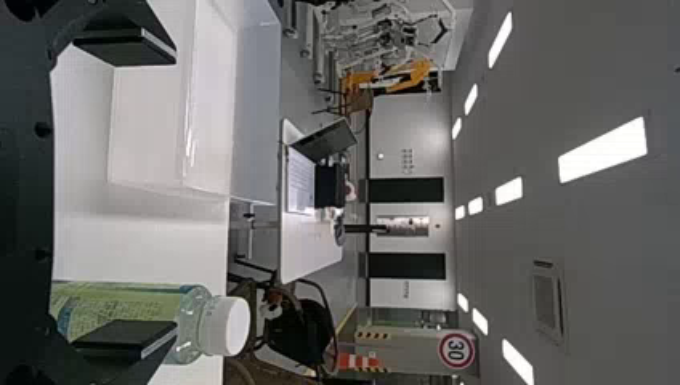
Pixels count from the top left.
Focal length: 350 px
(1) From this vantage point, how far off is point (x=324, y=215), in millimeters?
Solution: 1755mm.
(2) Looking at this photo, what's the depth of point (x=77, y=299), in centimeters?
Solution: 24.4cm.
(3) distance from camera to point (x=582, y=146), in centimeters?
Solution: 298.9cm.
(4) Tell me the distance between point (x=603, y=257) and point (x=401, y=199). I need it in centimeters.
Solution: 456.0cm.
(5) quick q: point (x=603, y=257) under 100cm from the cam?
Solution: No.
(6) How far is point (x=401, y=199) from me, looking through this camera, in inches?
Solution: 282.7in.
